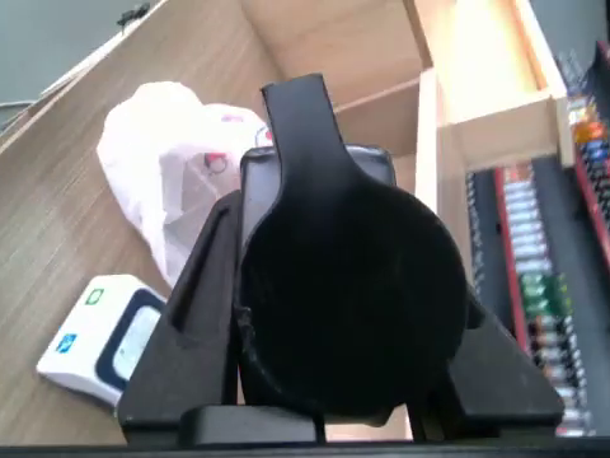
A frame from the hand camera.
How far does pixel (33, 92) lie from the point of view of this shot?
1) 1.03 m 2) 0.49 m 3) 0.11 m 4) 0.23 m
-> 1
How far is the scanner @ (113, 346) from pixel (33, 92)?
1) 0.59 m 2) 0.34 m 3) 1.03 m 4) 0.19 m
-> 3
Give the depth of pixel (79, 428) relative to the camera.
1) 0.32 m 2) 0.17 m
-> 1
How far away from the viewer does the scanner @ (113, 346) sit?
1) 0.19 m 2) 0.07 m 3) 0.12 m 4) 0.31 m
-> 4
Looking at this photo, what's the depth of pixel (80, 340)?
1) 0.30 m 2) 0.14 m
-> 1
